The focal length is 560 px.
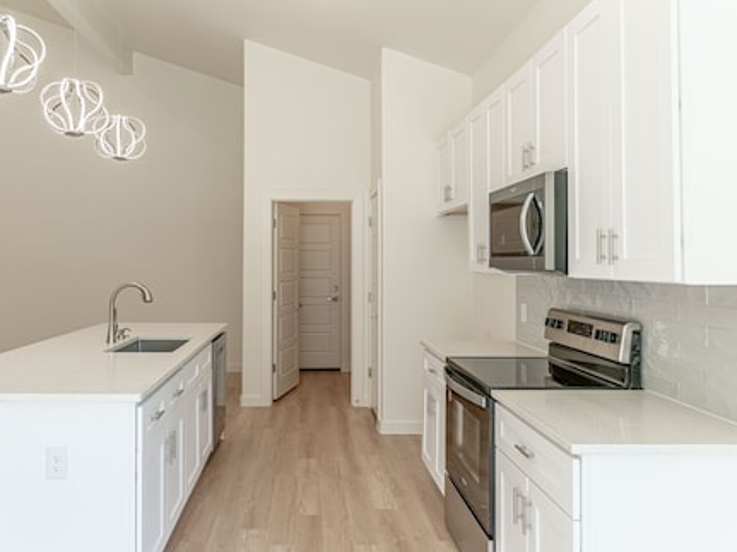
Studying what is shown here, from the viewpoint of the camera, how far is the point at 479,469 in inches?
92.0

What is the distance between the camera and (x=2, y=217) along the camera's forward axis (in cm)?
656

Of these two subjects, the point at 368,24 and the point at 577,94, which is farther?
the point at 368,24

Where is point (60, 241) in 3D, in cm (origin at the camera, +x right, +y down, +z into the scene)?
(-389, -44, 669)

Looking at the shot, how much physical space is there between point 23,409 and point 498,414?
69.4 inches

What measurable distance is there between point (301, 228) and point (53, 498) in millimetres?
5654

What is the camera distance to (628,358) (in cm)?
228

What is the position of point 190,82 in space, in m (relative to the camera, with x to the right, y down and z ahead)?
(-2.24, -2.43, 6.89)

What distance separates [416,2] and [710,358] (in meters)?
2.88

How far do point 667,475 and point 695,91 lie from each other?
1049mm

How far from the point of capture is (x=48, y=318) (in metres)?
6.68

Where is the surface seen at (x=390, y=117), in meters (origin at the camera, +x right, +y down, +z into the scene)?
(0.16, -1.28, 4.62)

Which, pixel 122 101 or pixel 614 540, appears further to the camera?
pixel 122 101

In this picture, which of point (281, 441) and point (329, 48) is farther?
point (329, 48)

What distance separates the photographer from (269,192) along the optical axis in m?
5.38

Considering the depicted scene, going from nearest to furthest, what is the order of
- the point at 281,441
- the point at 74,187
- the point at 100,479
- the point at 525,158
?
the point at 100,479 < the point at 525,158 < the point at 281,441 < the point at 74,187

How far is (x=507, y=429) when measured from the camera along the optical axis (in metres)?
2.10

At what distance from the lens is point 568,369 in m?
2.63

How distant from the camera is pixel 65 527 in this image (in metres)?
1.90

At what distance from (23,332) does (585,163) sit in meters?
6.90

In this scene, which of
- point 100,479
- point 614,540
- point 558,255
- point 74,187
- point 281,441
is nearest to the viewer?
point 614,540

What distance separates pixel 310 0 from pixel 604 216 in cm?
315

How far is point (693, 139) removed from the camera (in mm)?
1658
